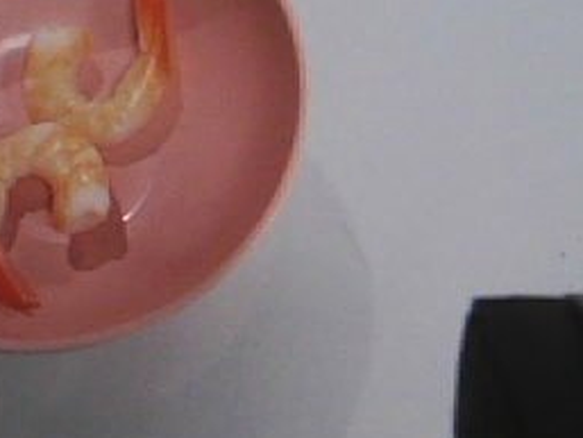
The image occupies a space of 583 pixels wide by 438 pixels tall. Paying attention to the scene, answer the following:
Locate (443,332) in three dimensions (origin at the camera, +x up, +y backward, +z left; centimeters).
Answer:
(-3.2, -32.9, -4.3)

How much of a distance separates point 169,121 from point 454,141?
3.47 inches

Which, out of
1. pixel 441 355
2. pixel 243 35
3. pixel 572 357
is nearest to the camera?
pixel 572 357

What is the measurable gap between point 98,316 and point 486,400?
0.191 metres

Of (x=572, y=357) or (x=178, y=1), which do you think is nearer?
(x=572, y=357)

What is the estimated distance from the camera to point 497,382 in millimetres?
103

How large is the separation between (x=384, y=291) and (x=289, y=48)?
0.269 ft

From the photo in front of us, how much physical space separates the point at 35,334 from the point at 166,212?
60 millimetres

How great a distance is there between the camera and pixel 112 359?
1.047 feet

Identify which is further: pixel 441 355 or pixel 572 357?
pixel 441 355

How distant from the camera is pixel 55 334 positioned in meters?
0.270

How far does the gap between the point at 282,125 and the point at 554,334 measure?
0.610 feet

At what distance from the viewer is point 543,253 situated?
33.8 centimetres

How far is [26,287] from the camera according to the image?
0.305 metres

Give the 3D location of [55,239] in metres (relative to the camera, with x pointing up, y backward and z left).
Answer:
(-0.006, -0.312, 0.066)

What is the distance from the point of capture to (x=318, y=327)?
0.327 m

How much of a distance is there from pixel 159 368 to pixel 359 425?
0.057m

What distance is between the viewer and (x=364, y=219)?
337 mm

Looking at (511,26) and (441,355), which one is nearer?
(441,355)

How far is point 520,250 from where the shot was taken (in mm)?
338

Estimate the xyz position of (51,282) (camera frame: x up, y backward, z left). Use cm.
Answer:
(-1.8, -30.9, 6.6)

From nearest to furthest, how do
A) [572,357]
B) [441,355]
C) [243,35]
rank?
[572,357]
[243,35]
[441,355]

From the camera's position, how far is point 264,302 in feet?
1.074
